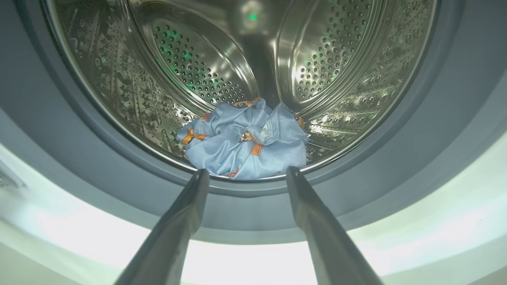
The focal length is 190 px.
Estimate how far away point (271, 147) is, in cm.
24.2
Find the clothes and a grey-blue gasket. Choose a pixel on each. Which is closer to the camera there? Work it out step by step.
Clothes: at (245, 147), depth ~ 23.6 cm
Grey-blue gasket: at (455, 119), depth ~ 10.3 cm
Depths: 10.3 < 23.6
Closer to the camera: grey-blue gasket
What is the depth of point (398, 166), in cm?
13.8
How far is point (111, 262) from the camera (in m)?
0.198
